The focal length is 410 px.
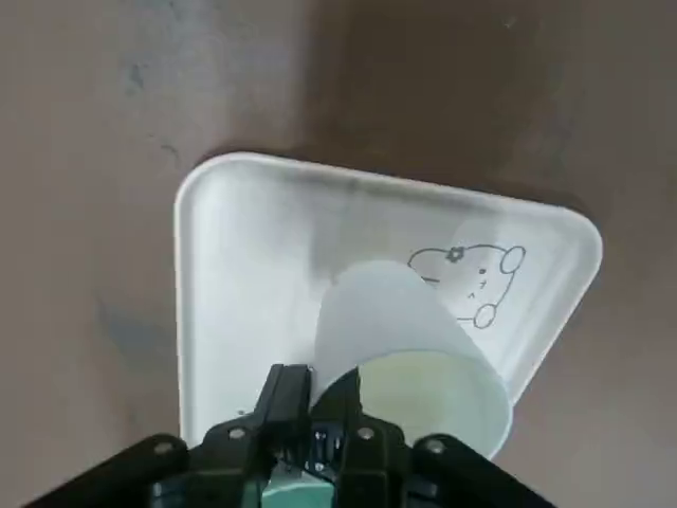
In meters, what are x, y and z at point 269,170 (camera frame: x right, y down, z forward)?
(-0.034, -0.041, 0.192)

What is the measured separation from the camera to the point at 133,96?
176 mm

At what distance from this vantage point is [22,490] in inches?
13.13

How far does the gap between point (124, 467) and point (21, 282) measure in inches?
7.56

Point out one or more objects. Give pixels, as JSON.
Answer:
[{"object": "white cup", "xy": [407, 354]}]

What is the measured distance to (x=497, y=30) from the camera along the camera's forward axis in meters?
0.167

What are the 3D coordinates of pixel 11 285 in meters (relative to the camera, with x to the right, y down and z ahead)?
(-0.184, 0.015, 0.226)

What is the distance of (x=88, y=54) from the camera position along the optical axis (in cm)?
16.7

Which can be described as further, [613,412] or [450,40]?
[613,412]

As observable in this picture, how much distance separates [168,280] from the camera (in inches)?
8.98

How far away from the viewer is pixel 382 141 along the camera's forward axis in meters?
0.190

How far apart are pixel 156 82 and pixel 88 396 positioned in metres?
0.220

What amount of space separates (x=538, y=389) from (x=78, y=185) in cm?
31.0

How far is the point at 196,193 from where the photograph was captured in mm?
196

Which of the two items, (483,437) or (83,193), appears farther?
(83,193)

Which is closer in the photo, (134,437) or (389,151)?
(389,151)

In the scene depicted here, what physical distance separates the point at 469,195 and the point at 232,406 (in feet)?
0.691

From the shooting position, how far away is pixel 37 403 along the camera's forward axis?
27.9 cm
